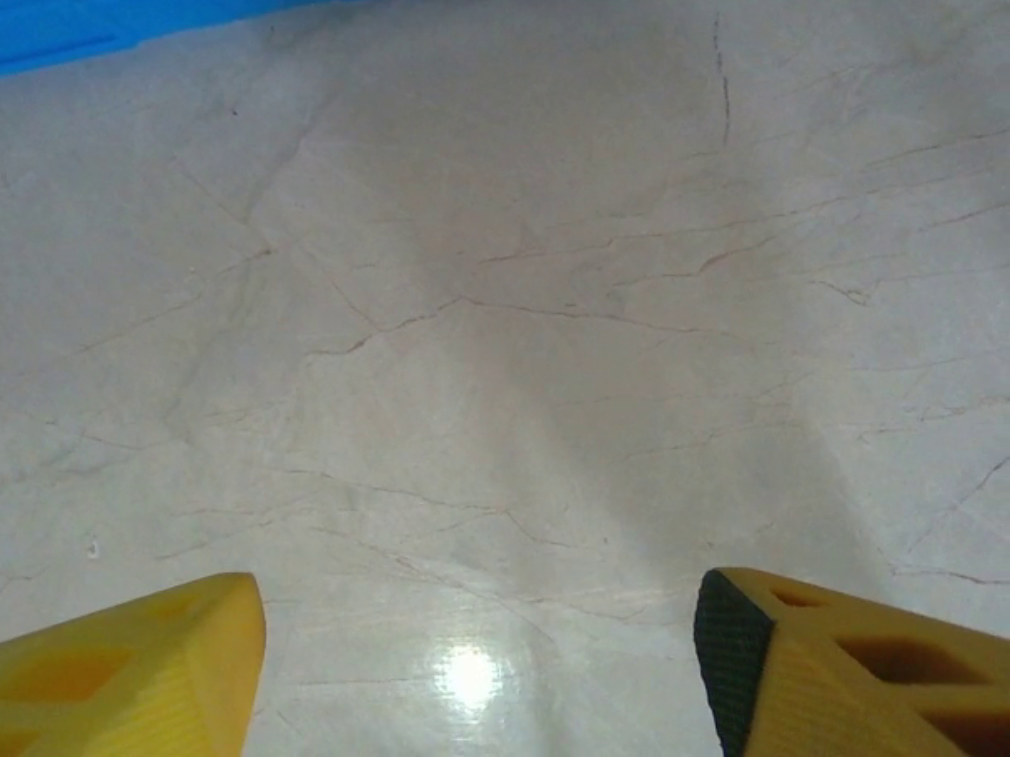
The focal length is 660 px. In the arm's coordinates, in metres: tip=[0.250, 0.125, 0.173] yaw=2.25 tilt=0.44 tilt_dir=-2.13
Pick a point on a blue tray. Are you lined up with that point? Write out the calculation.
Blue tray: pixel (97, 27)
Spot straight below the gripper: (542, 429)
Error right in the picture ≈ -0.153 m
Error up in the picture ≈ 0.149 m
Picture right, in the arm's axes = (cos(yaw), sin(yaw)) = (cos(2.25), sin(2.25)) = (-0.628, 0.778)
Picture up, in the arm's axes = (-sin(yaw), cos(yaw)) = (-0.778, -0.628)
Move = error right × picture right + error up × picture up = -0.153 × (-0.628, 0.778) + 0.149 × (-0.778, -0.628) = (-0.020, -0.213) m
New position = tip + move = (0.250, 0.125) + (-0.020, -0.213) = (0.230, -0.088) m
Length of the move = √((-0.020)² + (-0.213)²) = 0.214 m
Lined up (within 0.02 m)? 0.214 ≥ 0.02, so no
